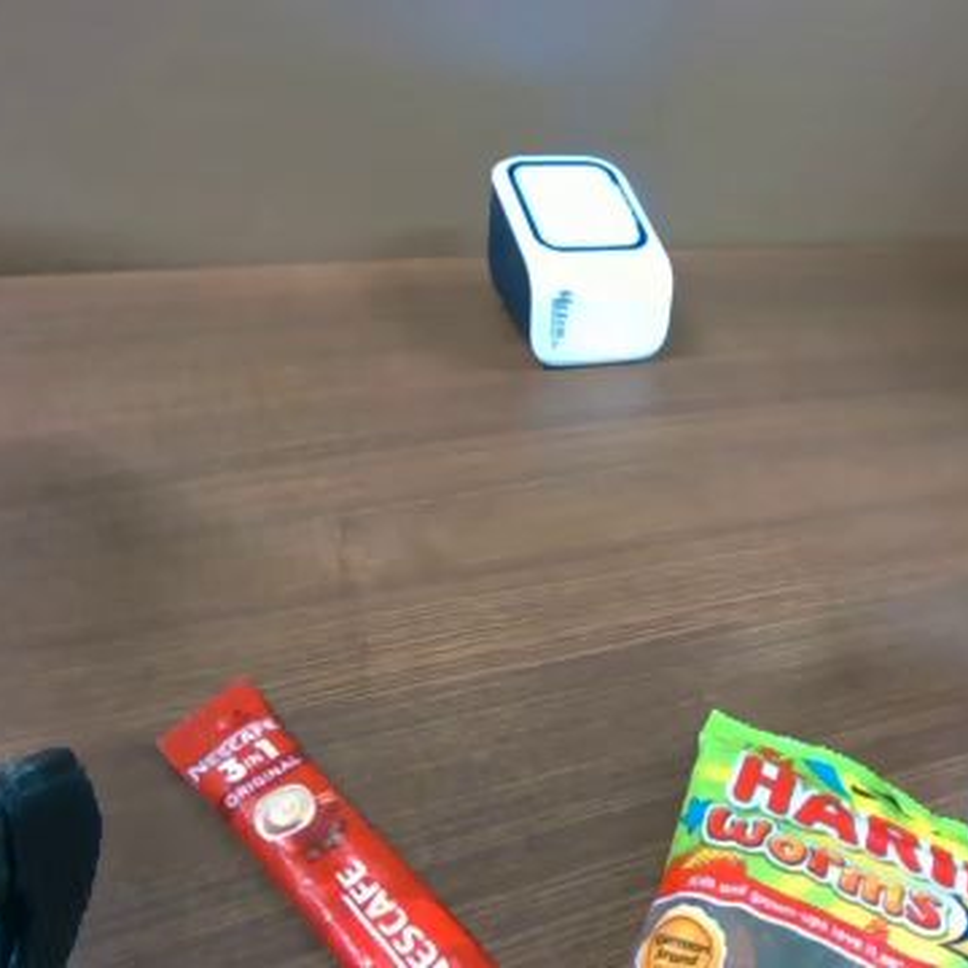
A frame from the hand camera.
Compute the up-down displacement of the red sachet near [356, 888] from the gripper's pointing axis in the gripper's frame. Roughly is fine. Answer in a sentence.
In the end effector frame, the vertical misalignment between the approach axis and the red sachet is 0.14 metres down.
Measure the sideways offset of the colourful candy bag near [821, 877] from the jaws. Roughly is fine. Answer in a sentence.
The left/right gap between the gripper fingers and the colourful candy bag near [821, 877] measures 0.08 metres right.
Give the horizontal offset in the image from the fingertips to the red sachet. Roughly is fine. Answer in a sentence.
Relative to the jaws, the side-to-side position of the red sachet is 0.05 metres left.
Estimate how much forward motion is left before the fingertips draw even with the colourful candy bag near [821, 877]. Roughly is fine. Answer in a sentence.
Only counting the approach direction, the colourful candy bag near [821, 877] is forward of the fingertip plane by 0.10 metres.
Given the gripper's current pointing direction, how far ahead of the fingertips is the red sachet? Roughly is fine. Answer in a sentence.
Measured along the approach axis, the fingertips are short of the red sachet by 0.10 metres.
